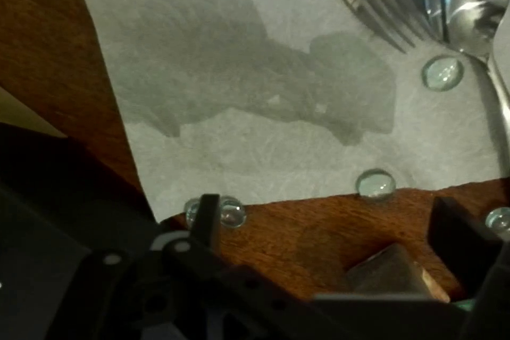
The real-world width of the pebble at pixel (x=442, y=75) is close to 2.1 centimeters.
From where the picture was taken, the pebble at pixel (x=442, y=75) is about 20.3 centimeters away.
